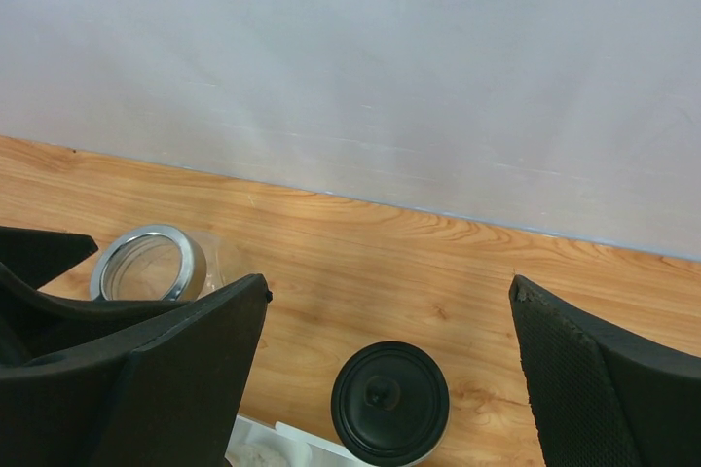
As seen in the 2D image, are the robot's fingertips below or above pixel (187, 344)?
Above
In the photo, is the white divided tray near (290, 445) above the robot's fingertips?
No
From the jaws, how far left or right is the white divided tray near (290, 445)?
Left: 7.3cm
